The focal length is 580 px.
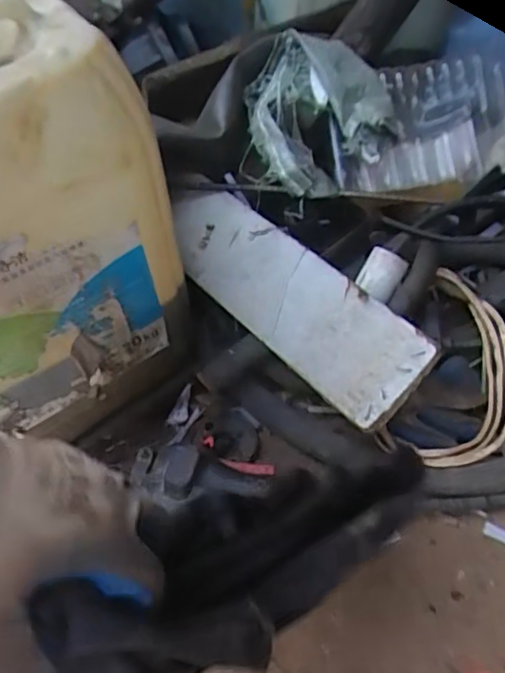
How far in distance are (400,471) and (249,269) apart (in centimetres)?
24.8

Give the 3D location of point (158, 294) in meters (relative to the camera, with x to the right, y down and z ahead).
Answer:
(-0.086, -0.039, 0.532)

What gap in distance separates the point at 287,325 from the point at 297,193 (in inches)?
5.31

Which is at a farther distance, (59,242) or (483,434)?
(483,434)

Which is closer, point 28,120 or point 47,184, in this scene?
point 28,120

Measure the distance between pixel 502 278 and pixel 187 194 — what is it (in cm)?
34.8

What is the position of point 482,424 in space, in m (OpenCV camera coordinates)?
(0.214, 0.081, 0.536)

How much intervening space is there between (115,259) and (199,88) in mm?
287

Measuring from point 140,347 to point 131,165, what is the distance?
19.5 cm

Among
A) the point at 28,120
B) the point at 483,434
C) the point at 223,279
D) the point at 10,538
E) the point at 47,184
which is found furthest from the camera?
the point at 223,279

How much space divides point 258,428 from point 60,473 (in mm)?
352

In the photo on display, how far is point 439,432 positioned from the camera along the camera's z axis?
1.773 ft

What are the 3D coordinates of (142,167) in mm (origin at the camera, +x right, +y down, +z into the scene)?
(-82, -126, 429)

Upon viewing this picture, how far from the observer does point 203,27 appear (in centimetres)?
74.8

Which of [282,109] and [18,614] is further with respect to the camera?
[282,109]

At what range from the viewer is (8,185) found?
38.8 cm

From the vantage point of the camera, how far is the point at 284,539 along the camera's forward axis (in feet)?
1.21

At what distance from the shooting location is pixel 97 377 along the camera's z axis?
1.752 ft

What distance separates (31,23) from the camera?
43.1 cm

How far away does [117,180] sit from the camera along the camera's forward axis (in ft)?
1.37

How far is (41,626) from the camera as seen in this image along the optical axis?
25.3cm

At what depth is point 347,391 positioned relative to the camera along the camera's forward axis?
503mm

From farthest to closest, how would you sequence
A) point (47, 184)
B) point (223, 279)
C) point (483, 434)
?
point (223, 279) > point (483, 434) > point (47, 184)
